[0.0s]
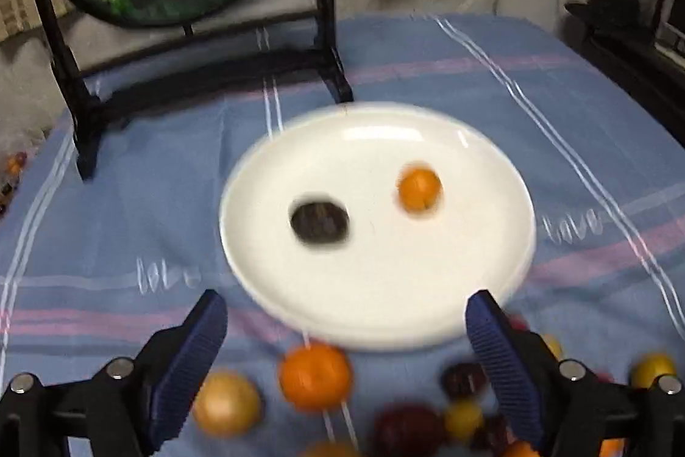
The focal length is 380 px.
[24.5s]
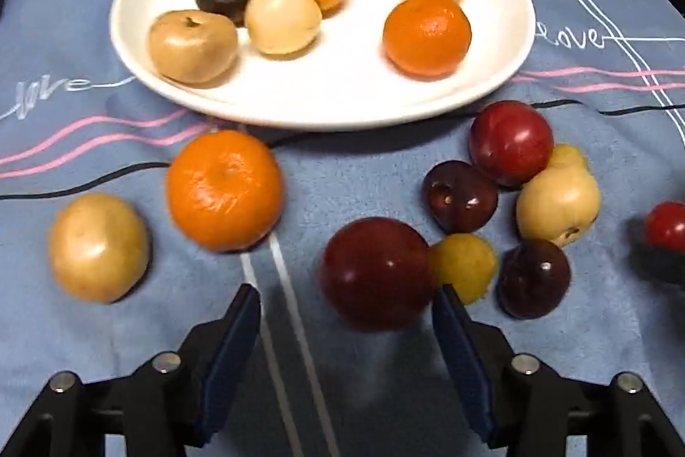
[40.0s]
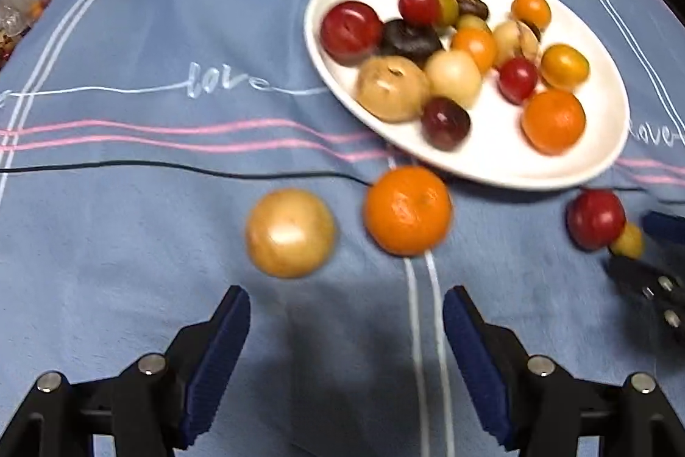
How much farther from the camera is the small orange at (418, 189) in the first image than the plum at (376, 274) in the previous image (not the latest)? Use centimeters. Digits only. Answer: 18.0
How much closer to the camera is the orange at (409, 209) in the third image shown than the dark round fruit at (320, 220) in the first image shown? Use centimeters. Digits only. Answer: 11.0
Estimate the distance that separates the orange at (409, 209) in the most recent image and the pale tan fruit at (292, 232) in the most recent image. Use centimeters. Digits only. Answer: 5.7
